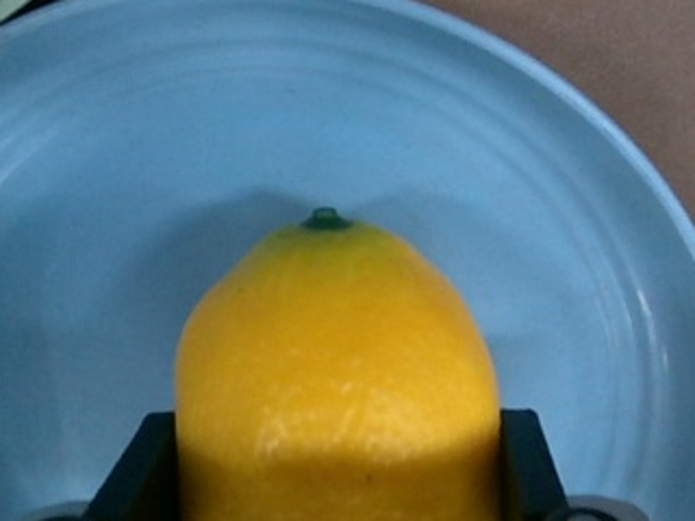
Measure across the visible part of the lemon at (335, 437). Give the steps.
Physical size ≈ 5.4 cm
Endpoints: (177, 442), (500, 433)
Apparent size = √((500 − 177)² + (442 − 433)²) = 323 px
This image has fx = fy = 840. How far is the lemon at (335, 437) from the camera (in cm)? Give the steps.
Distance from the camera = focal length × physical size / apparent size = 840 × 5.4 / 323 = 14.0 cm
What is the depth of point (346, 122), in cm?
16.9
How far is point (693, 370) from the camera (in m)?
0.17
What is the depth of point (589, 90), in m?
0.18
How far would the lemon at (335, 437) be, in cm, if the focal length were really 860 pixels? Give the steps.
Distance from the camera = focal length × physical size / apparent size = 860 × 5.4 / 323 = 14.4 cm
